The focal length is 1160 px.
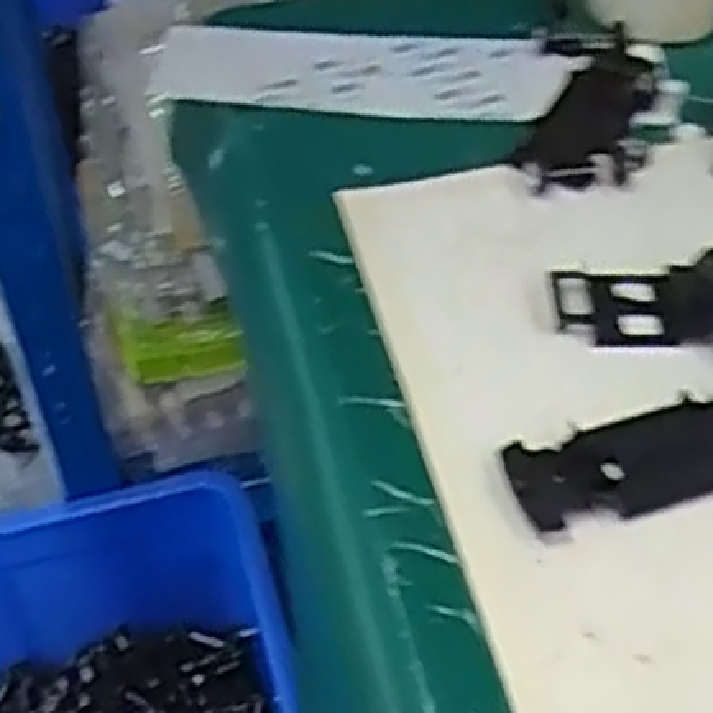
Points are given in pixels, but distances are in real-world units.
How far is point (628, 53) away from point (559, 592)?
0.367 meters

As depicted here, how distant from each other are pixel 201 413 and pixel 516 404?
22.20 inches

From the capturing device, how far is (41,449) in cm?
119.6

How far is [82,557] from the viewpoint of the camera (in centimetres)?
104.8

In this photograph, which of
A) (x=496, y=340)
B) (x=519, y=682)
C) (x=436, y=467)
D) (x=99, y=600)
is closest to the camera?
(x=519, y=682)

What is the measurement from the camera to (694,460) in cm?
47.5

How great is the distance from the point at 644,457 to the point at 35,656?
2.652 ft

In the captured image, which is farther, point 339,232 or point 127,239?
point 127,239

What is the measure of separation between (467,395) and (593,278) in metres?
0.101

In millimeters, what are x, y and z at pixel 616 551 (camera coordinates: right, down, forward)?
(102, 76, 451)

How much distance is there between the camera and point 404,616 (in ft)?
1.432

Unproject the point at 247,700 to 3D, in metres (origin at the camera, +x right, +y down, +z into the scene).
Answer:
(-0.099, 0.315, 1.074)

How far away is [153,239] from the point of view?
88.8 centimetres

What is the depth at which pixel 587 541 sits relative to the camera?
0.453 meters

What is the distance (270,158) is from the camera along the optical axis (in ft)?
2.057

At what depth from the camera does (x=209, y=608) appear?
3.784ft

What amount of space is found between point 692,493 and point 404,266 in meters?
0.177

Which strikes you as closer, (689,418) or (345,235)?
(689,418)

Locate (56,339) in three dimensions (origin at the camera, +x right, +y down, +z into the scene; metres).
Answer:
(-0.230, -0.013, 0.908)

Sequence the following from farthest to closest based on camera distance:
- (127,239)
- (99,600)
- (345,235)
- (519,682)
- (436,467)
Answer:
(99,600), (127,239), (345,235), (436,467), (519,682)

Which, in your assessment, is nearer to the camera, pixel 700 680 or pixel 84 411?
pixel 700 680

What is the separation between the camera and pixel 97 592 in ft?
3.569

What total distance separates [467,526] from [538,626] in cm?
4.9
